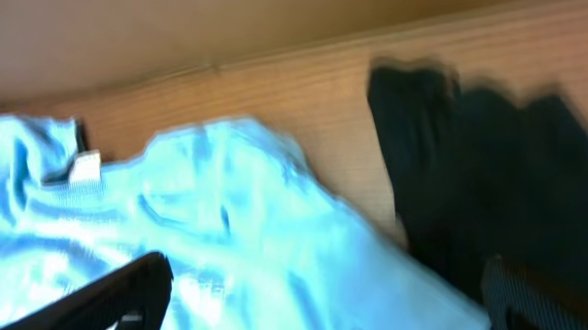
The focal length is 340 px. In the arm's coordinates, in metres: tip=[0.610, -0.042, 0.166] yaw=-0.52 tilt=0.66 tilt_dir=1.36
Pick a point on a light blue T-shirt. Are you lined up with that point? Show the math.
Light blue T-shirt: at (286, 268)
Where the gripper would land, going straight down: (374, 237)
Offset right in the image ≈ -0.068 m
Offset up in the image ≈ -0.026 m
Image right, in the arm's axes = (cos(yaw), sin(yaw)) = (cos(-0.52), sin(-0.52)) = (0.868, -0.497)
Image up, in the arm's axes = (-sin(yaw), cos(yaw)) = (0.497, 0.868)
Move = offset right * image right + offset up * image up = -0.068 * (0.868, -0.497) + (-0.026) * (0.497, 0.868) = (-0.072, 0.011) m
New position = tip + move = (0.610, -0.042) + (-0.072, 0.011) = (0.538, -0.031) m
Length of the move = sqrt((-0.072)^2 + 0.011^2) = 0.073 m
Lined up (within 0.02 m)? 0.073 >= 0.02, so no
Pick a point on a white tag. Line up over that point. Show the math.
White tag: at (85, 170)
Where the gripper would land, going straight down: (374, 237)
Offset right in the image ≈ -0.275 m
Offset up in the image ≈ 0.053 m
Image right, in the arm's axes = (cos(yaw), sin(yaw)) = (cos(-0.52), sin(-0.52)) = (0.868, -0.497)
Image up, in the arm's axes = (-sin(yaw), cos(yaw)) = (0.497, 0.868)
Move = offset right * image right + offset up * image up = -0.275 * (0.868, -0.497) + 0.053 * (0.497, 0.868) = (-0.212, 0.183) m
New position = tip + move = (0.610, -0.042) + (-0.212, 0.183) = (0.398, 0.141) m
Length of the move = sqrt((-0.212)^2 + 0.183^2) = 0.280 m
Already lined up (within 0.02 m)? 0.280 >= 0.02, so no
